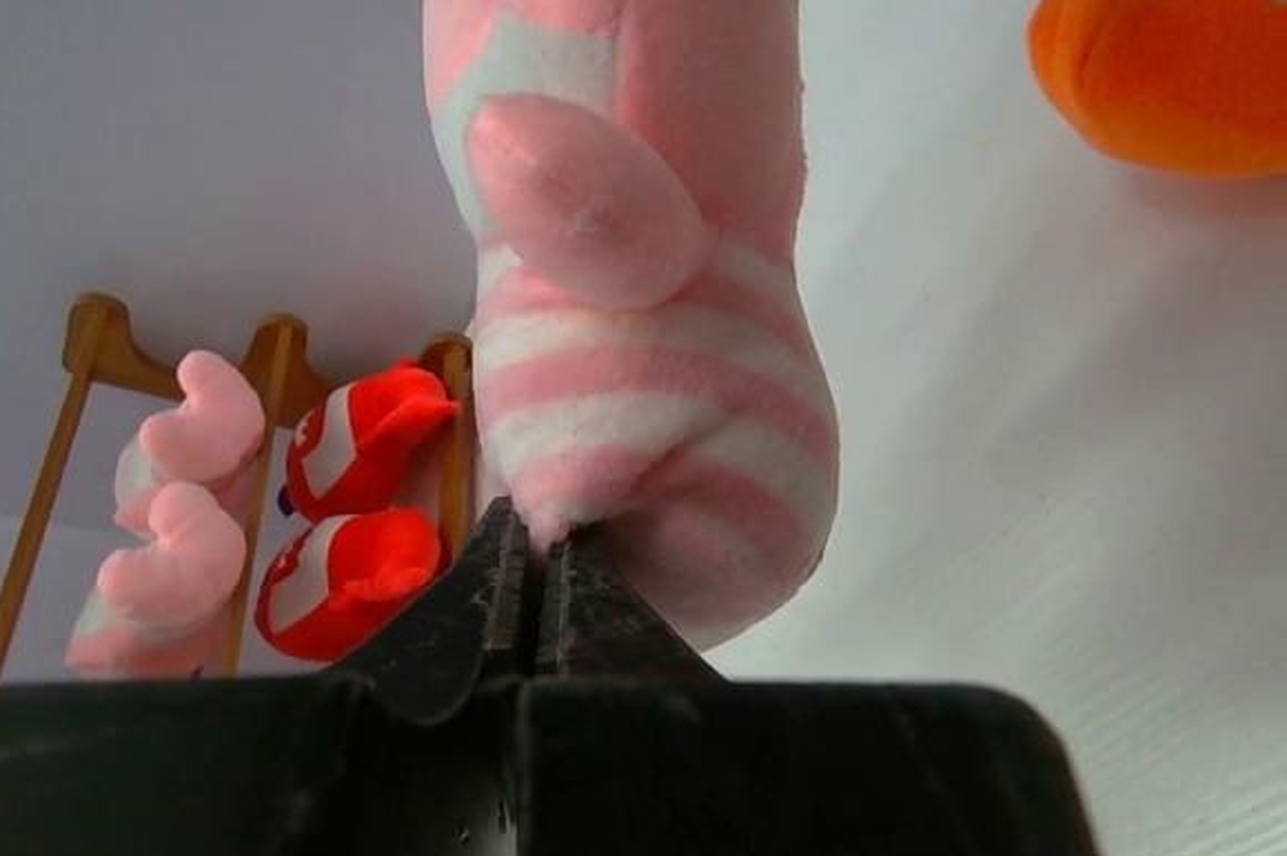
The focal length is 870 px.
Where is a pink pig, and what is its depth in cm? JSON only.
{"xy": [613, 85], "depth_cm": 12.4}
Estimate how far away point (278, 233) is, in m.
0.687
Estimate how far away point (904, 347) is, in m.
0.339
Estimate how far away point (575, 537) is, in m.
0.120
